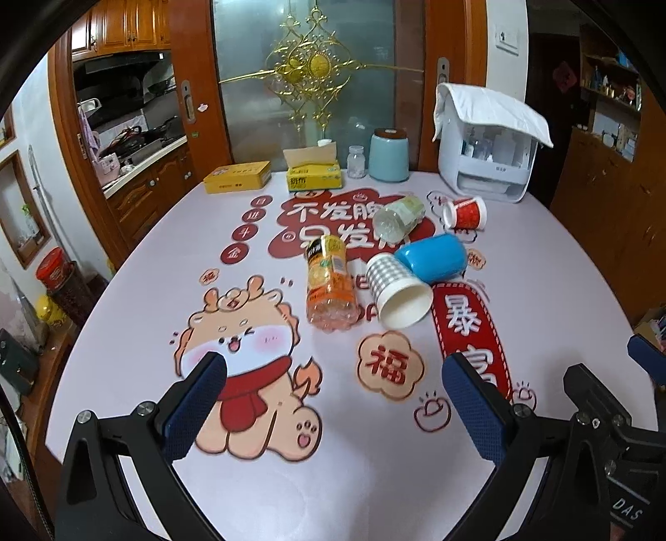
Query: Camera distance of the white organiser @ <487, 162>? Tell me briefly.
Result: It's roughly 49.0 centimeters from the lens.
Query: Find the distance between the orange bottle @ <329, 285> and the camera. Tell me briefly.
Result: The camera is 29.8 centimeters from the orange bottle @ <329, 285>.
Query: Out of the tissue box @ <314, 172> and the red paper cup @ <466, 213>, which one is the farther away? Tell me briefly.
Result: Looks like the tissue box.
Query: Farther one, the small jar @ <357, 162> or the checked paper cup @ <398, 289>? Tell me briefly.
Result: The farther one is the small jar.
